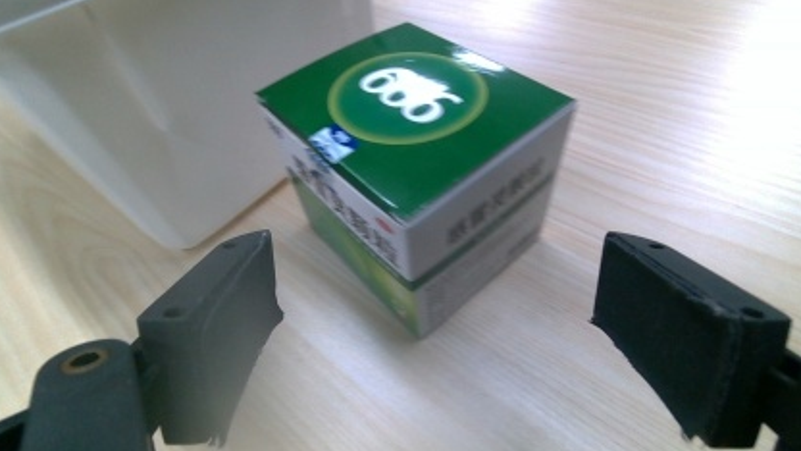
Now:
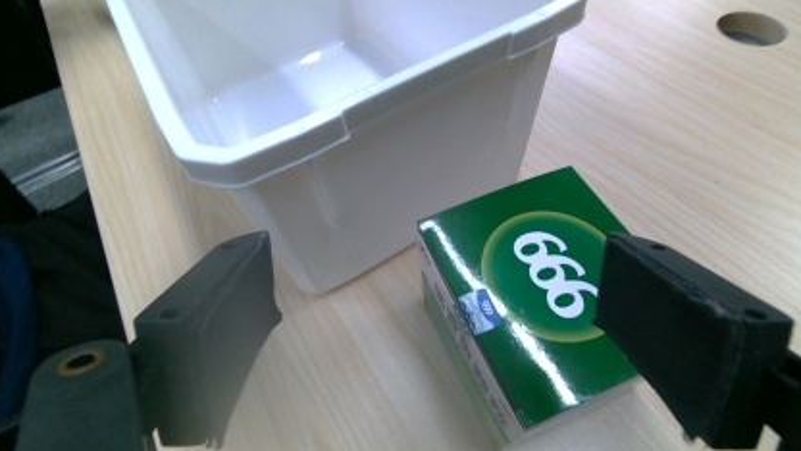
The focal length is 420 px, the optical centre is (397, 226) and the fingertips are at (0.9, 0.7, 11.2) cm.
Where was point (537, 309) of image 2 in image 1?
[394, 123]
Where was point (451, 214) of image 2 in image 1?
[291, 80]
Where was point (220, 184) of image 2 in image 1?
out of view
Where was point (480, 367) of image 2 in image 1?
[349, 199]
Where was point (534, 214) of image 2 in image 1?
[378, 59]
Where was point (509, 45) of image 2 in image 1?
out of view
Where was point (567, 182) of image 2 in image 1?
[406, 32]
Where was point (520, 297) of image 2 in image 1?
[374, 120]
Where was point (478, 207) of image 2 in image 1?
[318, 67]
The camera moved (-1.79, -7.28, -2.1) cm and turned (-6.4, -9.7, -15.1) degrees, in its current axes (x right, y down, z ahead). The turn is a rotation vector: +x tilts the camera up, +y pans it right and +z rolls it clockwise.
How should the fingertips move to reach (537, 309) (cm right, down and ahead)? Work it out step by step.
Same point in image 1: (394, 123)
Lens distortion: small
With the camera's turn undone = (394, 123) rotated by (6.4, 9.7, 15.1) degrees = (501, 82)
Disparity in y = 82 - 309 = -227 px
Pixels from centre = 82 - 226 = -144 px
Depth = (focal length · move down - pixels from centre · move ahead) / disparity = (420 · (-7.28) - (-144) · (-2.1)) / (-227) = (-3057.6 - 302.4) / (-227) = -3360 / (-227) = 14.8 cm
Right of the camera = (x - centre x) · depth / focal length = (537 - 397) · 14.8 / 420 = 4.9 cm
Down from the camera = (y - centre y) · depth / focal length = (309 - 226) · 14.8 / 420 = 2.9 cm
Offset = (right, down, depth) - fingertips = (4.9, 2.9, 14.8) - (0.9, 0.7, 11.2) = (4.0, 2.2, 3.6) cm
Between the fingers? no
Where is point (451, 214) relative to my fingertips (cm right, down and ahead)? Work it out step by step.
Same point in image 1: (291, 80)
Lens distortion: small
With the camera's turn undone = (291, 80) rotated by (6.4, 9.7, 15.1) degrees = (409, 15)
Disparity in y = 15 - 214 = -199 px
Pixels from centre = 15 - 226 = -211 px
Depth = (focal length · move down - pixels from centre · move ahead) / disparity = (420 · (-7.28) - (-211) · (-2.1)) / (-199) = (-3057.6 - 443.1) / (-199) = -3500.7 / (-199) = 17.6 cm
Right of the camera = (x - centre x) · depth / focal length = (451 - 397) · 17.6 / 420 = 2.3 cm
Down from the camera = (y - centre y) · depth / focal length = (214 - 226) · 17.6 / 420 = -0.5 cm
Offset = (right, down, depth) - fingertips = (2.3, -0.5, 17.6) - (0.9, 0.7, 11.2) = (1.4, -1.2, 6.4) cm
Between the fingers? no
